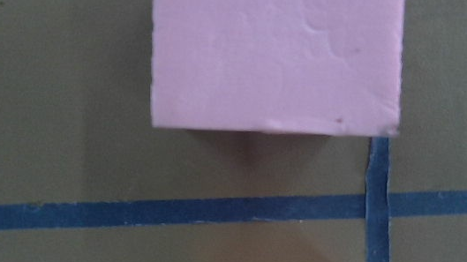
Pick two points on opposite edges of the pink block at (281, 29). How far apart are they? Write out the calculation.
Real size ~ 6.2 cm
Endpoints: (152, 27), (402, 32)
Apparent size = sqrt((402 - 152)**2 + (32 - 27)**2) = 250 px
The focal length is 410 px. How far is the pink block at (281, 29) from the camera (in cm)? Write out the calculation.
Distance = focal length * real size / apparent size = 410 * 6.2 / 250 = 10.2 cm
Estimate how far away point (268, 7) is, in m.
0.101
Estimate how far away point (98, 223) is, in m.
0.160
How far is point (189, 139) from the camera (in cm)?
16.1
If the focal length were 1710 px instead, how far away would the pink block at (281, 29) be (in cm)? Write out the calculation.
Distance = focal length * real size / apparent size = 1710 * 6.2 / 250 = 42.4 cm
